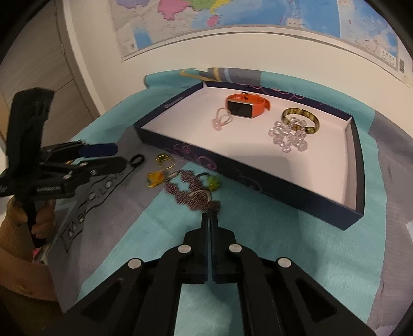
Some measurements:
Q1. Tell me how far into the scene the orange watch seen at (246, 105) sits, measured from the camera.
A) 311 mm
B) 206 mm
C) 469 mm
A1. B

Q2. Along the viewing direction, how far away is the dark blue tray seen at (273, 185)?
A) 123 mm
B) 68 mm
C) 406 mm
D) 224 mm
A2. A

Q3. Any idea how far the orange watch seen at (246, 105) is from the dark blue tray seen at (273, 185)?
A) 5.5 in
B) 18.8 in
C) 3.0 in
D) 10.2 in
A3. A

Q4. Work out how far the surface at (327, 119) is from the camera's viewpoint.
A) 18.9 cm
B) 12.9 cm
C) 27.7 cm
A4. A

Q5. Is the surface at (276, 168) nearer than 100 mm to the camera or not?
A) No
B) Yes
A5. A

